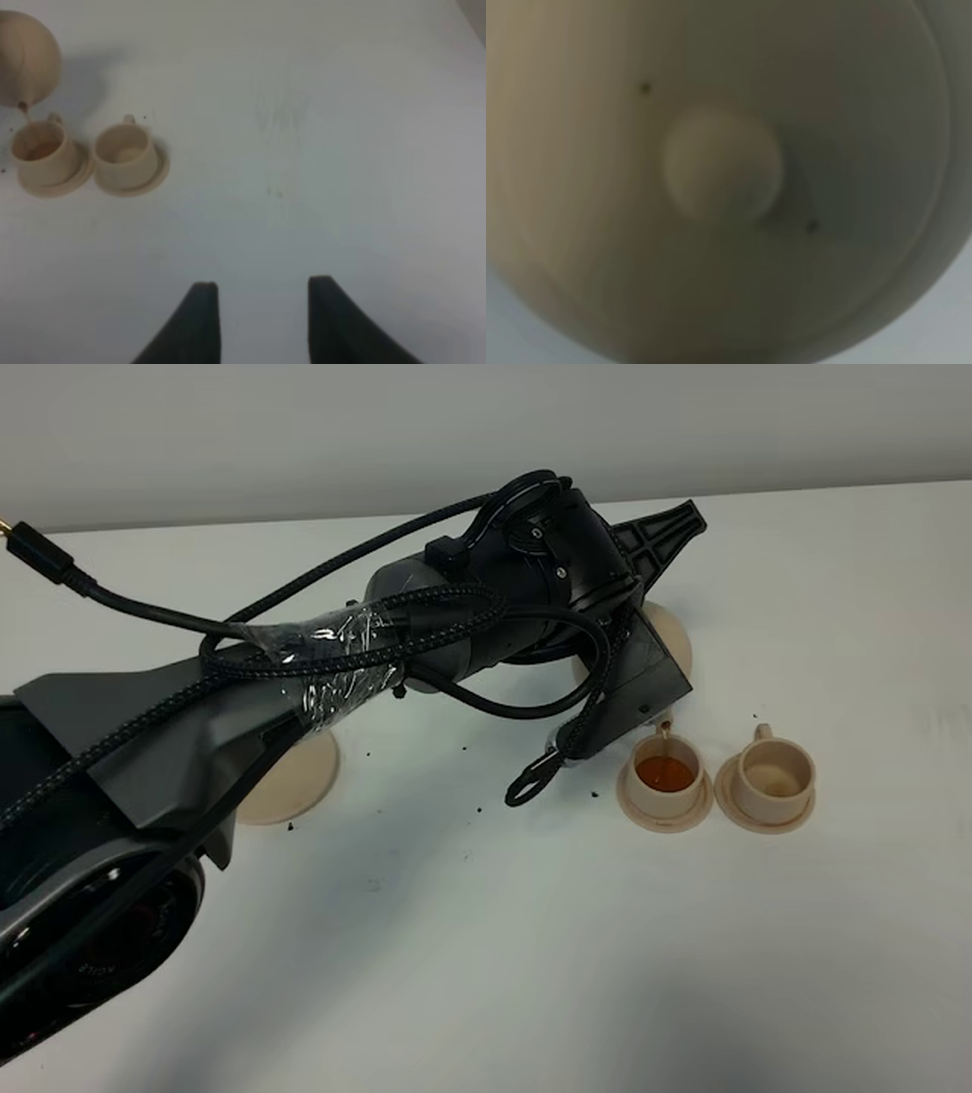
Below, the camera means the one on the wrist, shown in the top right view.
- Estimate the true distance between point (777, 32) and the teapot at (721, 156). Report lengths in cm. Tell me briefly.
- As the crow flies, point (777, 32) to the teapot at (721, 156) is 1.9 cm.
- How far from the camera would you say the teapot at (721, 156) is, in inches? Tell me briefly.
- The teapot at (721, 156) has a depth from the camera of 3.2 in.
